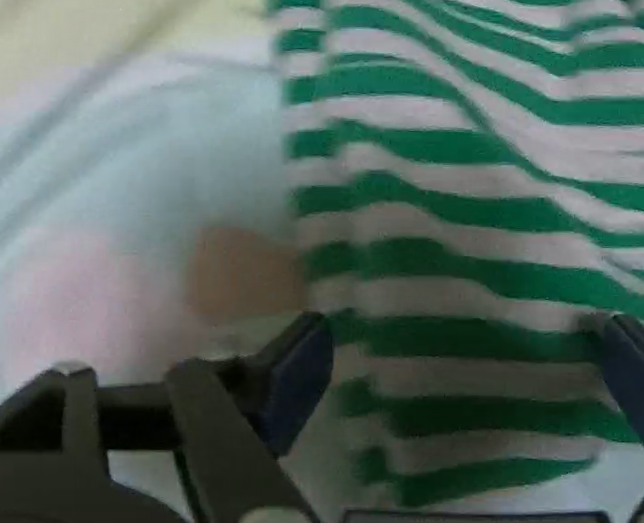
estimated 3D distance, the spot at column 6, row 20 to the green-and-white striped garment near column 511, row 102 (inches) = 7.4
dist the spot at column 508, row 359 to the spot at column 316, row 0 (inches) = 5.5
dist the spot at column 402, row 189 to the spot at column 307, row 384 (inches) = 3.0
